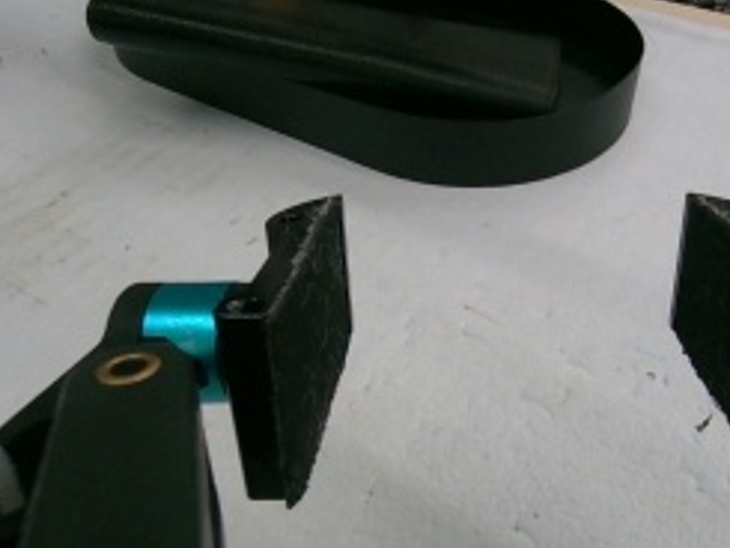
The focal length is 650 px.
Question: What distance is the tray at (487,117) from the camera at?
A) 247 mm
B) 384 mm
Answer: A) 247 mm

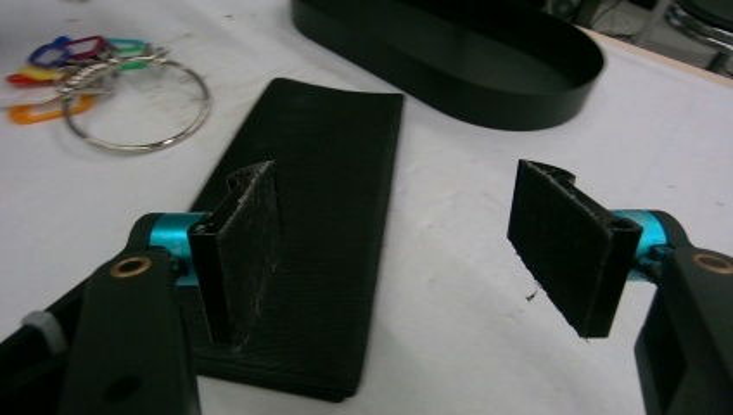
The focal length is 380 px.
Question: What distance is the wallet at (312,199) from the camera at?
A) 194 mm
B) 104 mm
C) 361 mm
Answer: A) 194 mm

